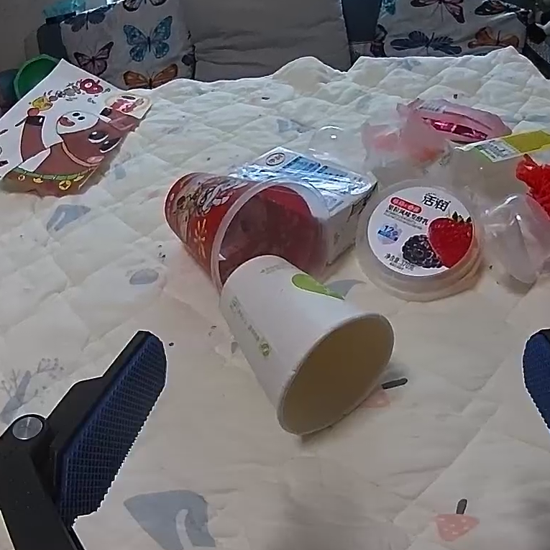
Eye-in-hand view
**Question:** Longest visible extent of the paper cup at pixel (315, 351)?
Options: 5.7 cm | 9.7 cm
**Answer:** 9.7 cm

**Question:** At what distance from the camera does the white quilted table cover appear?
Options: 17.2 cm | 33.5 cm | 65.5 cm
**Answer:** 17.2 cm

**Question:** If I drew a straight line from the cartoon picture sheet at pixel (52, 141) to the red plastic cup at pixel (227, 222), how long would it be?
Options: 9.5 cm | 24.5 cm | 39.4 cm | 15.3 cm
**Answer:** 39.4 cm

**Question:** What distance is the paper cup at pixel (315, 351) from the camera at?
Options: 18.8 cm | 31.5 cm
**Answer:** 18.8 cm

